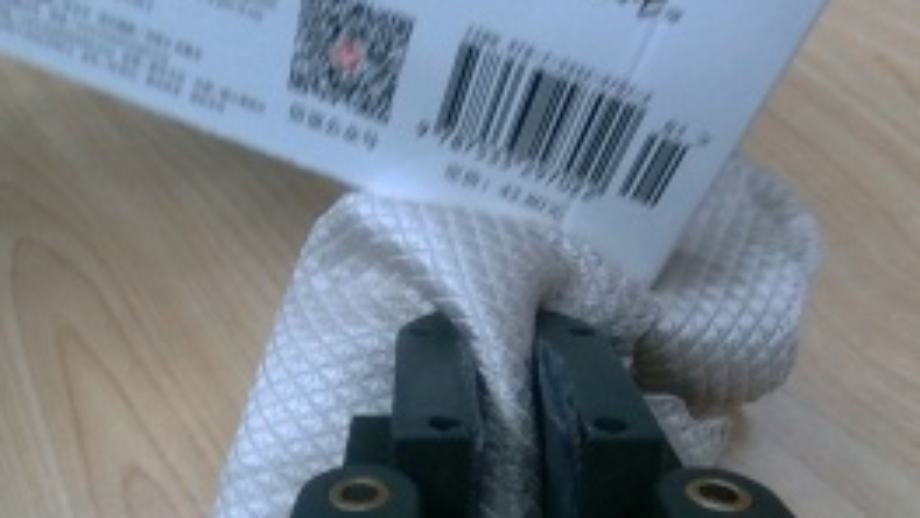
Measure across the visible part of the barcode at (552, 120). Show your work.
Actual size ~ 3.0 cm
Opposite edges: (450, 81), (623, 148)
Apparent size = sqrt((623 - 450)**2 + (148 - 81)**2) = 186 px
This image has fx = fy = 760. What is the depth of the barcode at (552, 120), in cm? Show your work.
Distance = focal length * actual size / apparent size = 760 * 3.0 / 186 = 12.3 cm
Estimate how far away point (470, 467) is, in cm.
7.7
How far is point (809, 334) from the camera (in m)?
0.168
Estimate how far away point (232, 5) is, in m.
0.121
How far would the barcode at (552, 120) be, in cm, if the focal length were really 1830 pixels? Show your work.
Distance = focal length * actual size / apparent size = 1830 * 3.0 / 186 = 29.5 cm
